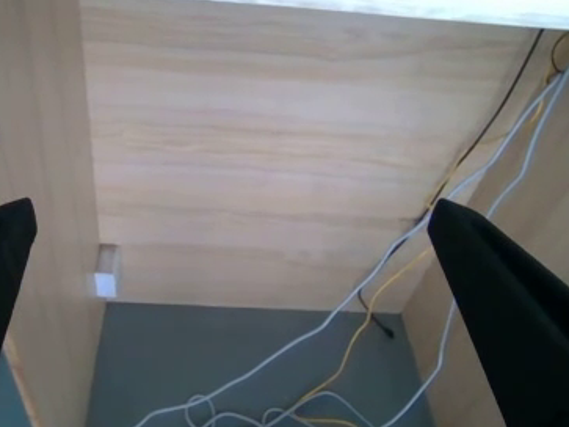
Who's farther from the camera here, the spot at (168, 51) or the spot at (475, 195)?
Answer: The spot at (475, 195)
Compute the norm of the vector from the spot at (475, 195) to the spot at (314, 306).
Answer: 44.8 cm
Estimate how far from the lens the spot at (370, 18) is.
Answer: 84.1 cm
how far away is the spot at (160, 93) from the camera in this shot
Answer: 86.2 cm
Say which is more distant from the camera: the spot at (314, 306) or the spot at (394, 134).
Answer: The spot at (314, 306)
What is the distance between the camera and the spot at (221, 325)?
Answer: 123.0 cm
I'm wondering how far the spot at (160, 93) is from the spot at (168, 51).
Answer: 7.5 cm
